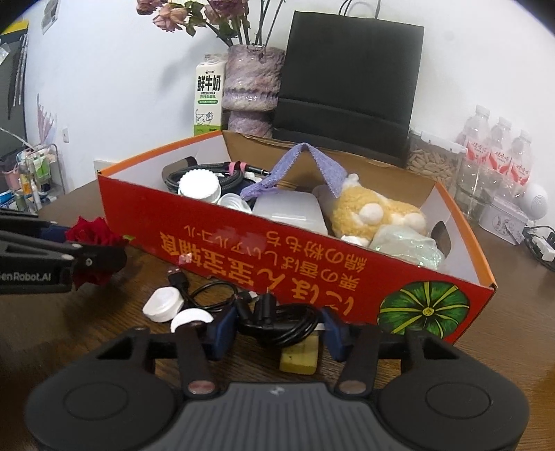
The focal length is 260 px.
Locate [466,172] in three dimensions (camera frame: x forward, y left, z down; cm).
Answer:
(36.5, -34.4, -14.2)

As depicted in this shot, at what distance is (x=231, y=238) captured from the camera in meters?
0.163

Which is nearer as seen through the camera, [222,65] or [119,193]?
[119,193]

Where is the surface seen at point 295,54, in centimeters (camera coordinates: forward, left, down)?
(38.5, -3.2, -37.2)

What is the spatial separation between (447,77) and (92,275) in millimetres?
652

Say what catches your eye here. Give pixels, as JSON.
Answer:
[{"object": "coiled black cable", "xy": [278, 321]}]

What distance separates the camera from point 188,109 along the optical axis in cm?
65.5

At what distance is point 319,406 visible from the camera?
0.049 meters

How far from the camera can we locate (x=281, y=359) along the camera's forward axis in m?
0.137

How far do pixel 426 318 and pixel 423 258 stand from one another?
1.80 inches

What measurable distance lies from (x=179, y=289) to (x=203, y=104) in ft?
1.692

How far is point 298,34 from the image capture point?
1.181ft

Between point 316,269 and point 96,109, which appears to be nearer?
point 316,269

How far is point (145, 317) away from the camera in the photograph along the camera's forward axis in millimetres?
161

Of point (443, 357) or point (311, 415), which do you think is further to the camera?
point (443, 357)

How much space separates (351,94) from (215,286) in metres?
0.405

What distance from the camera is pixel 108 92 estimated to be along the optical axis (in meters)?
0.738

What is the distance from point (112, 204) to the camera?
19.9 cm
